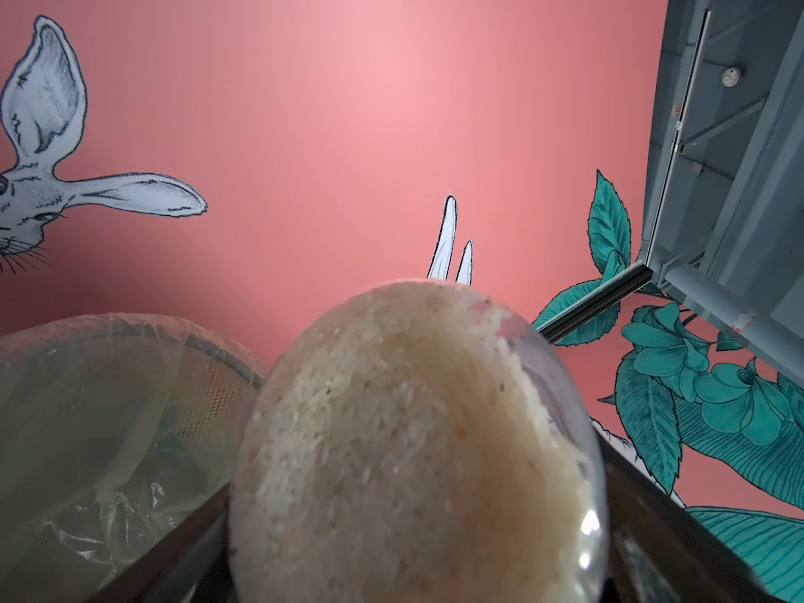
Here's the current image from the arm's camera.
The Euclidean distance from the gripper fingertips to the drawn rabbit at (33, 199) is 42.6 cm.
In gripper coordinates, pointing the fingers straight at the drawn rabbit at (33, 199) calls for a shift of 35.0 cm to the left and 2.1 cm up.
